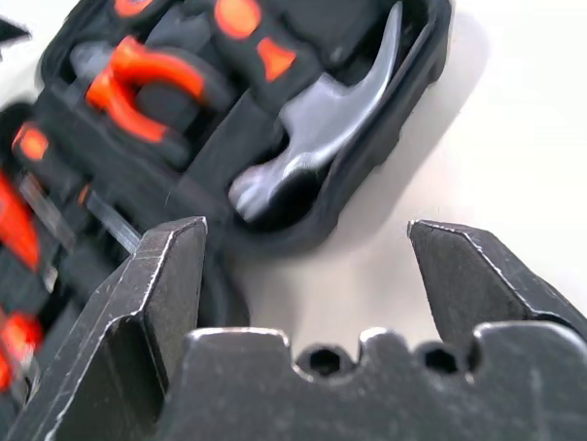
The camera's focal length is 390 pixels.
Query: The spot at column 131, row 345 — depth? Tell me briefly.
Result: Roughly 0.060 metres from the viewpoint.
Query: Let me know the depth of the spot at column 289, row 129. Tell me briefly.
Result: Roughly 0.163 metres.
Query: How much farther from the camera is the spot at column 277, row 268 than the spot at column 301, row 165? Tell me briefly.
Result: Close to 0.030 metres.
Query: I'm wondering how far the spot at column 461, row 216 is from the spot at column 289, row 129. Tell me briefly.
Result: About 0.080 metres apart.
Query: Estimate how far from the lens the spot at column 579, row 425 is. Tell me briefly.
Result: It's roughly 0.047 metres from the lens.
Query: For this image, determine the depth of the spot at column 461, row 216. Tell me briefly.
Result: It's roughly 0.159 metres from the lens.
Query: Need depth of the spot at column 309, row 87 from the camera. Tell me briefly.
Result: 0.165 metres.
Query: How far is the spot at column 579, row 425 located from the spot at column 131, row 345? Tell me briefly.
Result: Estimated: 0.062 metres.
